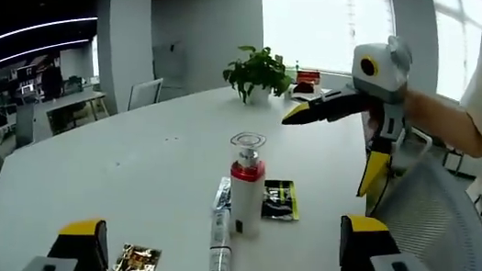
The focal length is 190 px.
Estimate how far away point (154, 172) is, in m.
0.458
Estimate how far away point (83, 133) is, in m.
0.723
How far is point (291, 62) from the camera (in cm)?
230.0
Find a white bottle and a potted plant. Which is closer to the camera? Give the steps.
White bottle: at (247, 172), depth ≈ 23.0 cm
Potted plant: at (259, 75), depth ≈ 96.7 cm
Comparison: 23.0 < 96.7
Closer: white bottle
